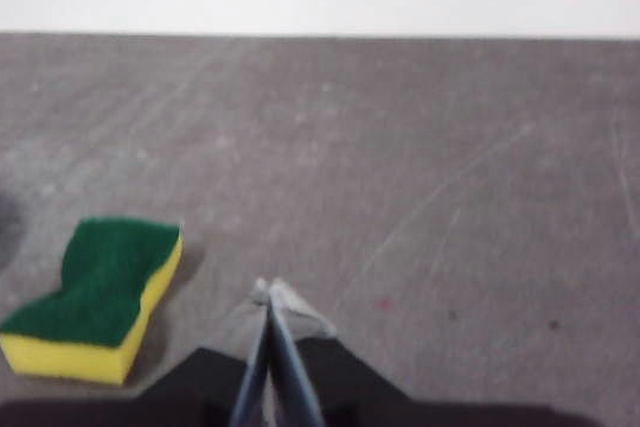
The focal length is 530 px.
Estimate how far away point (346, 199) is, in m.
0.41
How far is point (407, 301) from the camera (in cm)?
31.5
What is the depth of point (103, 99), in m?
0.60
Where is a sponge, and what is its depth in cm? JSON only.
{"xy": [97, 295], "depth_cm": 28.7}
